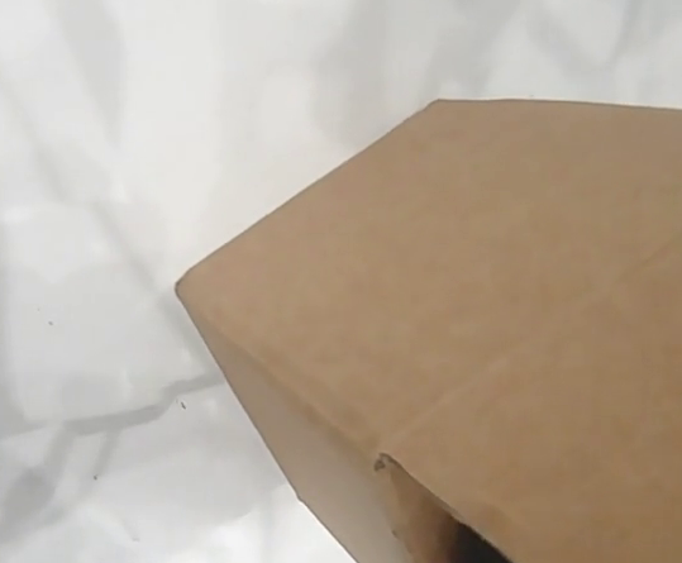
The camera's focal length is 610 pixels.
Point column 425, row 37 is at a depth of 6.1 inches.
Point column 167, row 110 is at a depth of 5.0 inches.
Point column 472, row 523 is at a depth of 2.5 inches.
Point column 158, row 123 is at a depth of 5.0 inches.
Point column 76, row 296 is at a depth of 4.9 inches.
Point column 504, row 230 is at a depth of 4.3 inches.
